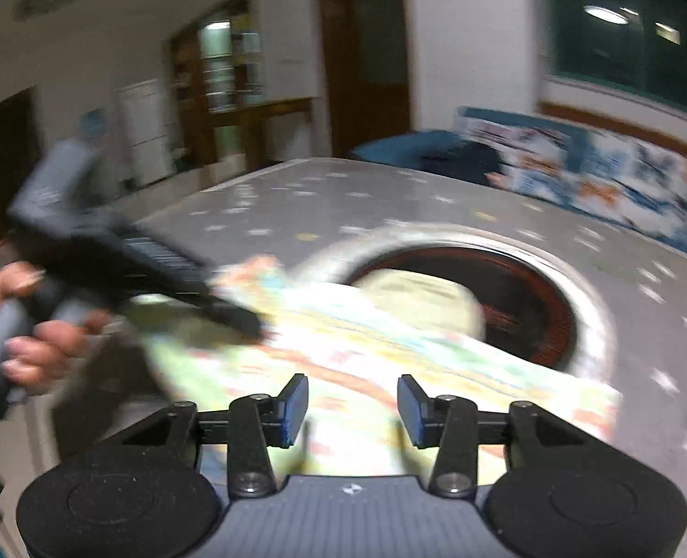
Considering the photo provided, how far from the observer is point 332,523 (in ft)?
0.15

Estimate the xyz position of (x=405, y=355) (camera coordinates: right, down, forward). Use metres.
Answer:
(0.042, 0.051, 0.226)

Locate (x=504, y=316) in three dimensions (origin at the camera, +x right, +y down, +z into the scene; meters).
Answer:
(0.142, 0.032, 0.278)

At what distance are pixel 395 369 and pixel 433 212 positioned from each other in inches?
12.43

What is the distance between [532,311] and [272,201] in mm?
441

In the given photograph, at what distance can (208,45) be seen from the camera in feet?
11.61

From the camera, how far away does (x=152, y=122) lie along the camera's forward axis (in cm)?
366.8

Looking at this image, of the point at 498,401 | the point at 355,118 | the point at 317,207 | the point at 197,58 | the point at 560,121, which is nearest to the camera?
the point at 498,401

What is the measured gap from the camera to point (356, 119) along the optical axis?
270.4 cm

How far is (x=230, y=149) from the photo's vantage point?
4.08 m

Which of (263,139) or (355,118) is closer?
(355,118)

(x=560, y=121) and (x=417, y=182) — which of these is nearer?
(x=417, y=182)

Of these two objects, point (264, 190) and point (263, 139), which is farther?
point (263, 139)

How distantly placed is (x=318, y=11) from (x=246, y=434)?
3.00 metres

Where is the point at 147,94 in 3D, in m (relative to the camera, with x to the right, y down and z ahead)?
(-2.531, -2.413, 3.446)

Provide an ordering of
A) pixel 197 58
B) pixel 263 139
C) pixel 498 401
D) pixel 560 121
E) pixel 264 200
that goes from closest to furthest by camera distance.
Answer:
pixel 498 401, pixel 264 200, pixel 560 121, pixel 263 139, pixel 197 58

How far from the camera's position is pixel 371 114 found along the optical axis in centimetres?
253.0

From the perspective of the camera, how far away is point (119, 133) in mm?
3594

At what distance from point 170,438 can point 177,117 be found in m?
5.30

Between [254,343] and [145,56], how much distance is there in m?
5.19

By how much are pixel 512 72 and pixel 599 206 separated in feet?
3.02

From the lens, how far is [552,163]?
1.43 m

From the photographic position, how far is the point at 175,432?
0.230 ft
